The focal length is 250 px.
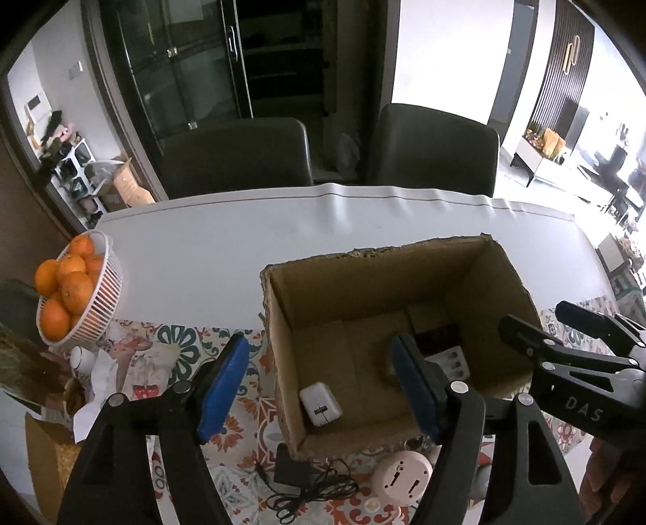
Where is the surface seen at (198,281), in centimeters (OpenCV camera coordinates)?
(-20.0, 1.1, 37.4)

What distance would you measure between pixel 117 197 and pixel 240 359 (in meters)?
1.75

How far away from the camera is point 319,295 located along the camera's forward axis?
245 millimetres

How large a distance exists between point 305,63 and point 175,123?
1.88 meters

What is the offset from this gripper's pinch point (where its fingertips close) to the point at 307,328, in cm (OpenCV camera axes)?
(-1.6, 3.4, 18.6)

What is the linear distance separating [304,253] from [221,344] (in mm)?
191

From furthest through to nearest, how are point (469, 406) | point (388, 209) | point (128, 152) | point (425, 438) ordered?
1. point (128, 152)
2. point (388, 209)
3. point (425, 438)
4. point (469, 406)

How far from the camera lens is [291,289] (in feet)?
0.74

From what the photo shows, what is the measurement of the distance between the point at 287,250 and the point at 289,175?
7.96 inches

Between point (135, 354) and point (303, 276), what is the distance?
25.4 centimetres

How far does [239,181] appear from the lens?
0.51 m

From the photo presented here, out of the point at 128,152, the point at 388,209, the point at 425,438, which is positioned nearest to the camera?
the point at 425,438

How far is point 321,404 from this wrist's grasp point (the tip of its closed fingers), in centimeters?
13.6

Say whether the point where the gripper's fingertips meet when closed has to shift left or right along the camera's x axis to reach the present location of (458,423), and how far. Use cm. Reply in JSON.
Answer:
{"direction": "right", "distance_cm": 4.1}

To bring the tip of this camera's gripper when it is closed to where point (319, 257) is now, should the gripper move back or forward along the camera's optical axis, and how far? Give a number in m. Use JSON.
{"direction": "forward", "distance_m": 0.068}

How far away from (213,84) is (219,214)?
1.09 m

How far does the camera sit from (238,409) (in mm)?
272

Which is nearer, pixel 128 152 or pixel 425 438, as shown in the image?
pixel 425 438

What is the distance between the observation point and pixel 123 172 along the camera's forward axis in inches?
43.53

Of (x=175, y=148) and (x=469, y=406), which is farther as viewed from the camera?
(x=175, y=148)

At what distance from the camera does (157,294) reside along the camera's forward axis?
1.188 ft

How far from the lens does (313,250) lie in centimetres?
40.0

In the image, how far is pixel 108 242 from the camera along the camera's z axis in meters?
0.34

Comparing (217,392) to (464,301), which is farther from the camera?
(464,301)

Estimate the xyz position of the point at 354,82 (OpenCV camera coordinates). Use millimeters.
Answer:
(189, -1065, 1065)

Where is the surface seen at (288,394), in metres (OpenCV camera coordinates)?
(-0.025, 0.093, 0.176)

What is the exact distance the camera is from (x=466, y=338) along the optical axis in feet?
0.93
